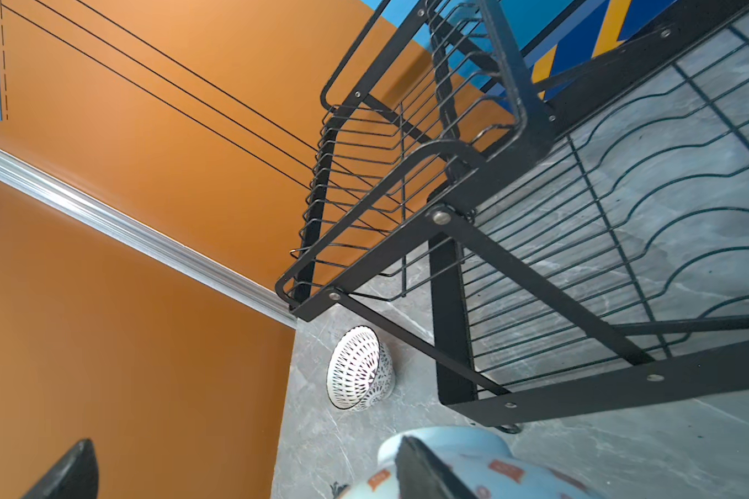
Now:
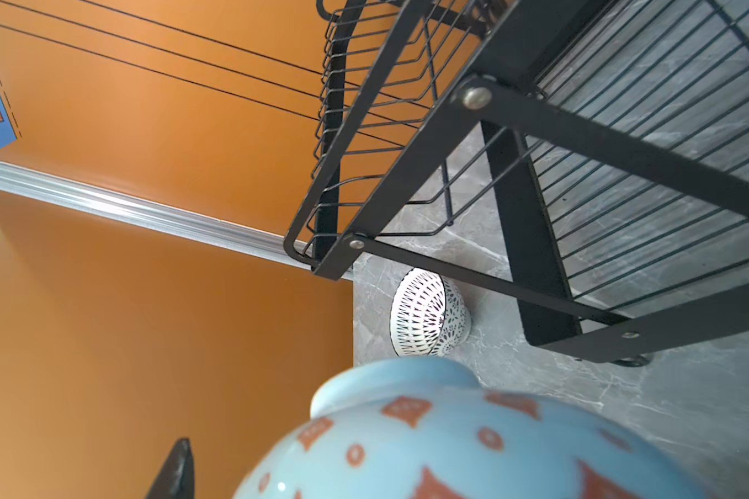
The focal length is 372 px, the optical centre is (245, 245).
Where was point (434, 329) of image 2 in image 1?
[364, 383]
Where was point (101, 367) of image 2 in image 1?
[38, 366]
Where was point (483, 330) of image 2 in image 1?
[403, 390]
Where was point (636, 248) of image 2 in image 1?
[522, 342]
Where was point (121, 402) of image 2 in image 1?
[51, 405]
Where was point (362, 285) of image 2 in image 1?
[304, 335]
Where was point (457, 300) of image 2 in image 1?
[388, 361]
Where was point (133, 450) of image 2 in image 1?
[55, 457]
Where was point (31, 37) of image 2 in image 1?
[50, 36]
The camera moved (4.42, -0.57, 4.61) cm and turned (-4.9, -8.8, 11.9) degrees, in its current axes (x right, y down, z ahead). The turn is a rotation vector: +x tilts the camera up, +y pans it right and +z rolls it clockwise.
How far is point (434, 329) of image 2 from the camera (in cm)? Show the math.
Match in image 1: (364, 383)
Lens distortion: small, but non-square pixels can throw off triangulation
Depth by eye ≈ 48.5 cm
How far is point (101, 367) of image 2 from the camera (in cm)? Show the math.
Match in image 1: (38, 366)
Lens distortion: small, but non-square pixels can throw off triangulation
Depth by eye ≈ 69.8 cm
